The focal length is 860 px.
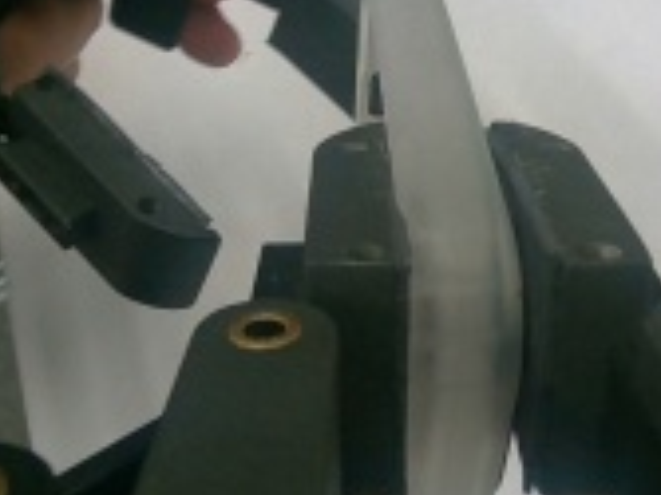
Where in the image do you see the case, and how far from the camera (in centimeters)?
(441, 235), 7.9 centimeters

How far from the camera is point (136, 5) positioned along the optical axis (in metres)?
0.207

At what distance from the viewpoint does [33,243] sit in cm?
36.7

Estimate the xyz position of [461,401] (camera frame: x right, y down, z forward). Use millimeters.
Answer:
(13, 15, 82)

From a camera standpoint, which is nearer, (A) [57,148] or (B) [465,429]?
(B) [465,429]

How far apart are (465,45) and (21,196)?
24.2cm

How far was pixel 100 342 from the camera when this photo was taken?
0.319m

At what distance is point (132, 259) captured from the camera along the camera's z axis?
0.456 feet

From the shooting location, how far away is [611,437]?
0.078m

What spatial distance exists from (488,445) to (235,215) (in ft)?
0.837

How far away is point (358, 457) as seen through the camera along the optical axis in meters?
0.079

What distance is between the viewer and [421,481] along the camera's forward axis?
89mm

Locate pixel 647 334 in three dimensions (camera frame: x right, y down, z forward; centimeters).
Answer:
(2.7, 0.7, 7.1)

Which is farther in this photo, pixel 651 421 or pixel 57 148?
pixel 57 148

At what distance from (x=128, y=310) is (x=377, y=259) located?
0.861 ft

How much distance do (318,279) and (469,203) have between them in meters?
0.018

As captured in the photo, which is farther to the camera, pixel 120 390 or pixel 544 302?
pixel 120 390

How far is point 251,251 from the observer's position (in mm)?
319
